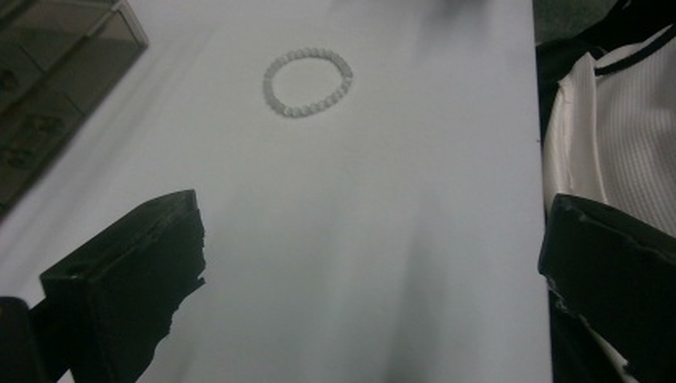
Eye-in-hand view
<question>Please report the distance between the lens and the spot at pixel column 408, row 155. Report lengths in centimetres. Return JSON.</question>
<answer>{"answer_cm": 20.3}</answer>
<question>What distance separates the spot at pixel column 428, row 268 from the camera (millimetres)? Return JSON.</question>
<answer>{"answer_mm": 166}</answer>
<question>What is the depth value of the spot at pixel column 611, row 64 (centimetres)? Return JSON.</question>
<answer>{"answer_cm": 24.4}</answer>
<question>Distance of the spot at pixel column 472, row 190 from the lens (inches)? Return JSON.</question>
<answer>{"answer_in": 7.5}</answer>
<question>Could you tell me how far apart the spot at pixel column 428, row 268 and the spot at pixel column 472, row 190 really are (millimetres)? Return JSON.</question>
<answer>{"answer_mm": 54}</answer>
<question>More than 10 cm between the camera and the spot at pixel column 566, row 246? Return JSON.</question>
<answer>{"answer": false}</answer>
